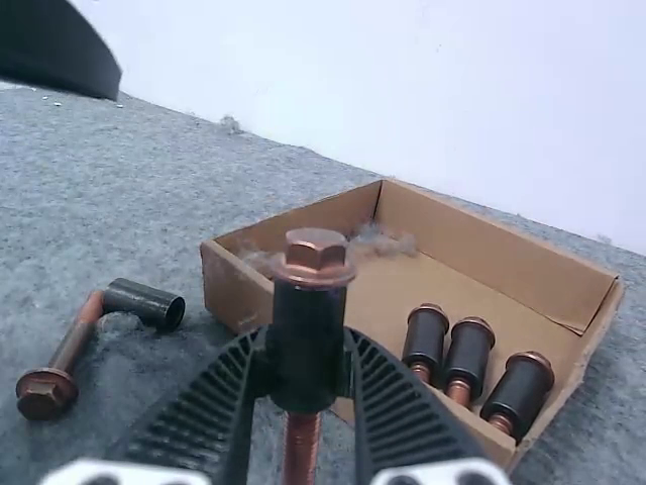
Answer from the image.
Prompt: Out of the sleeve @ (152, 301) and the spot at pixel (254, 128), which is closer in?
Response: the sleeve @ (152, 301)

Prompt: Identify the one closer to the camera: the loose bolt @ (56, 369) or the spot at pixel (31, 247).
Response: the loose bolt @ (56, 369)

Prompt: Could you estimate how far the spot at pixel (45, 246) is from the camera? [inches]
Response: 11.2 inches

